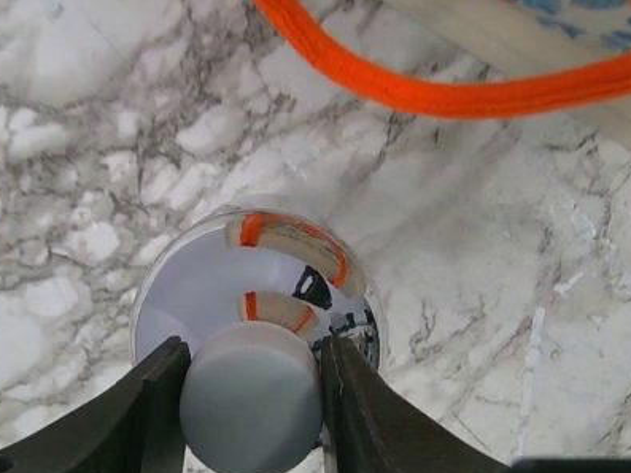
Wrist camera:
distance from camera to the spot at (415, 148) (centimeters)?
roughly 35.0 centimetres
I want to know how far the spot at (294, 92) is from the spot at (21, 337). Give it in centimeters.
roughly 21.4 centimetres
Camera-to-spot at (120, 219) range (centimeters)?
roughly 35.4 centimetres
